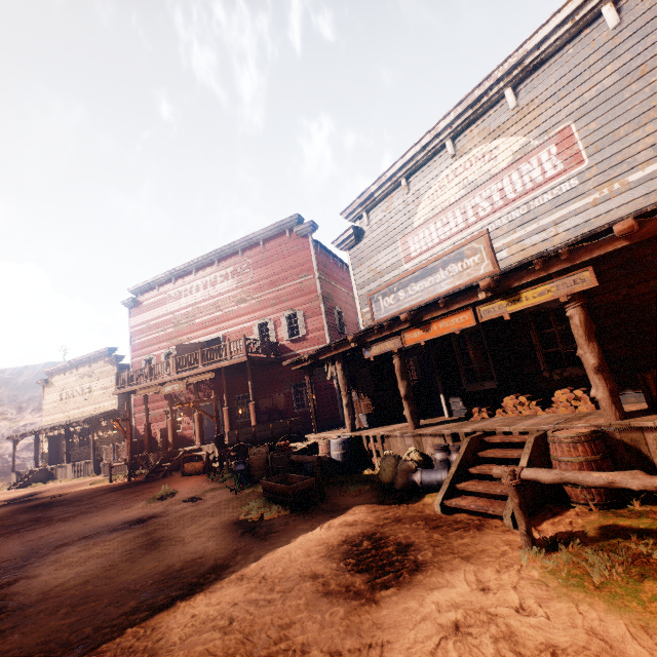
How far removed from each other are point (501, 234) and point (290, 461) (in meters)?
7.72

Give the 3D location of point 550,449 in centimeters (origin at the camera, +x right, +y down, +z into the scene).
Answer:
(335, 182, 496)

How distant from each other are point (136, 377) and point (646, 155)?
73.3 ft

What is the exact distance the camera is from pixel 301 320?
18406mm

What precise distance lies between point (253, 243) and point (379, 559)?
19.2 meters

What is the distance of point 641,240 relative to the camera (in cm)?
451

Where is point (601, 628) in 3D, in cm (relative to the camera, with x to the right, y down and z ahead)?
(212, 233, 255)

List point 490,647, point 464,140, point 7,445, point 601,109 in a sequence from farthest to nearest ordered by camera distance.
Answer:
point 7,445, point 464,140, point 601,109, point 490,647

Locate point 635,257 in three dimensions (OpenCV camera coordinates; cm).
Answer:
(566, -131, 604)

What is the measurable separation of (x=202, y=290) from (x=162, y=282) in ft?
13.4

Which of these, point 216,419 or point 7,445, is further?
point 7,445

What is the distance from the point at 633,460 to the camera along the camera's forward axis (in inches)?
185

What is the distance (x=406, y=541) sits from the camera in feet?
15.0

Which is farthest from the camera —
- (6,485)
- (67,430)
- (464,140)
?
(6,485)

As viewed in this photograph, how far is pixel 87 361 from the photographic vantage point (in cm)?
2617

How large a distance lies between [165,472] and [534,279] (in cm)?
1660

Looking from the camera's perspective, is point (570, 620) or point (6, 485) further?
point (6, 485)

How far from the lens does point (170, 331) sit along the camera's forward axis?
2283 cm

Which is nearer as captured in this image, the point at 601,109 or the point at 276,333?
the point at 601,109

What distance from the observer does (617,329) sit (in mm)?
6277

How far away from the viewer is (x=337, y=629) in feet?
10.0

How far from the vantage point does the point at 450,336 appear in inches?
363

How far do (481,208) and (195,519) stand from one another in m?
10.2
